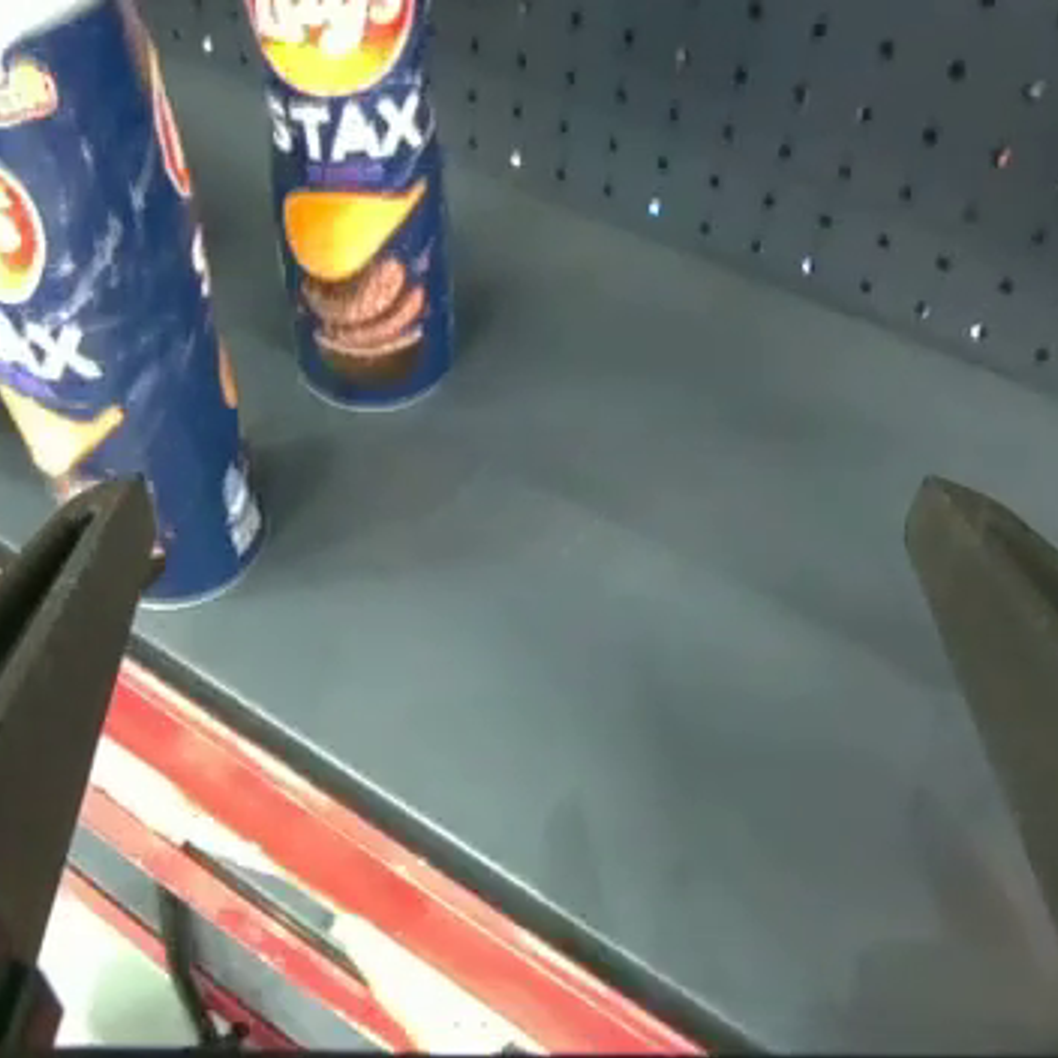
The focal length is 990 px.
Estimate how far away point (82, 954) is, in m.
1.093
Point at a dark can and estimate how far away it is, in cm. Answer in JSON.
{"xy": [344, 46], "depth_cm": 26.5}
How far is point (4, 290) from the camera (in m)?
0.230
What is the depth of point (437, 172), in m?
0.319
